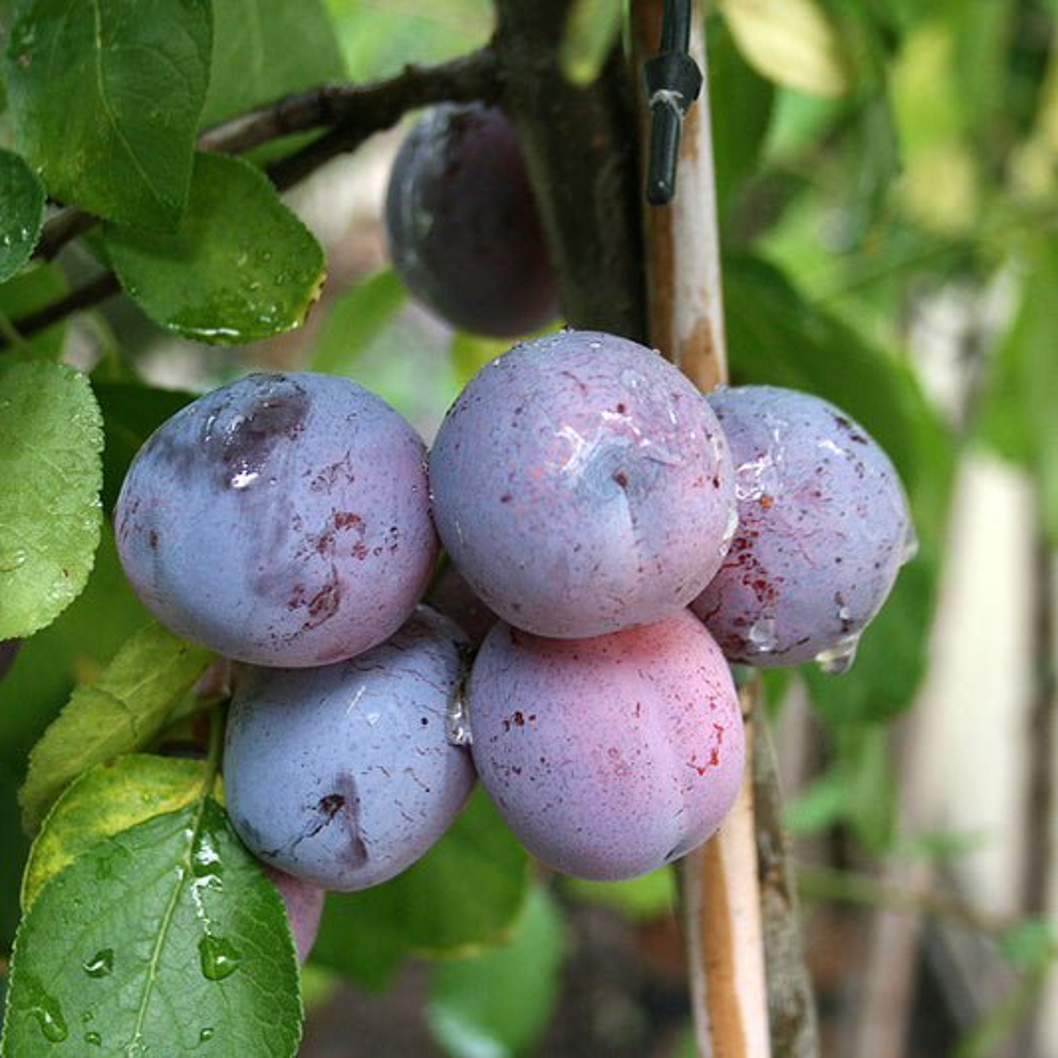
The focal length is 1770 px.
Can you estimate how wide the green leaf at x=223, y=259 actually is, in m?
around 0.030 metres
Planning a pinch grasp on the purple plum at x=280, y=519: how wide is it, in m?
around 0.046 metres
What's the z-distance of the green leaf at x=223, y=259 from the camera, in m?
around 0.288 metres
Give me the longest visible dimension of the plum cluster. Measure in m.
around 0.113 metres
